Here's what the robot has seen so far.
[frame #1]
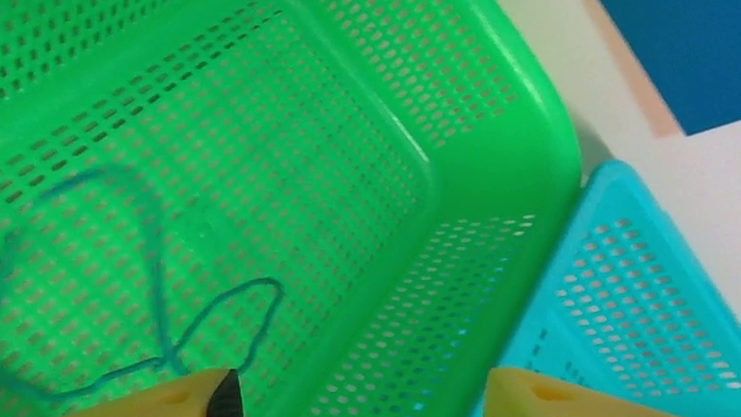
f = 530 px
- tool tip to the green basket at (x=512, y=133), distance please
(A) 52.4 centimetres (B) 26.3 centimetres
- B
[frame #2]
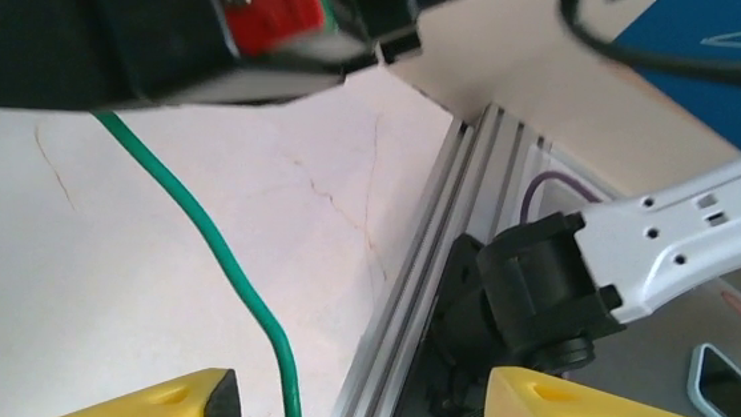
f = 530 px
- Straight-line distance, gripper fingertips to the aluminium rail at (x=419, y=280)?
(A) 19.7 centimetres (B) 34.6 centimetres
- B
